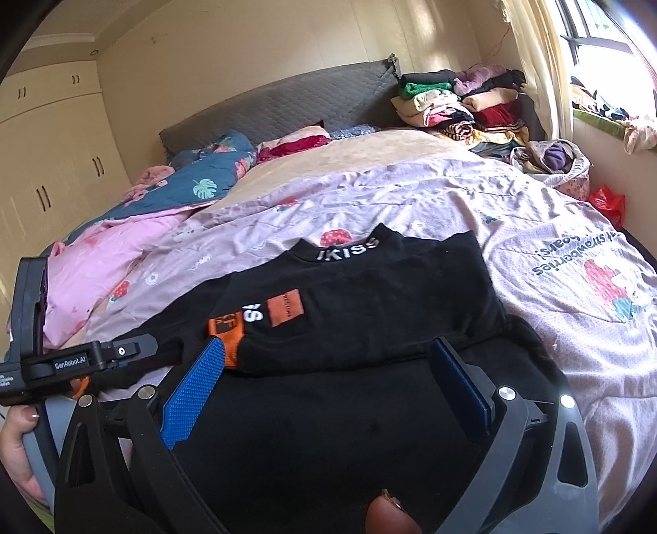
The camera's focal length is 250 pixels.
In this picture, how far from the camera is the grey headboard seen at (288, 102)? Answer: Approx. 1.660m.
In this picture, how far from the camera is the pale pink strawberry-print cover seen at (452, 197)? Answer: Approx. 0.464m.
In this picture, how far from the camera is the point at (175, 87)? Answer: Approx. 1.604m.
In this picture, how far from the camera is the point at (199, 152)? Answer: Approx. 1.576m.
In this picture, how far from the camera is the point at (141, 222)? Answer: Approx. 0.727m.
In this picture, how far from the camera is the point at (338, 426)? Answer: Approx. 0.167m.
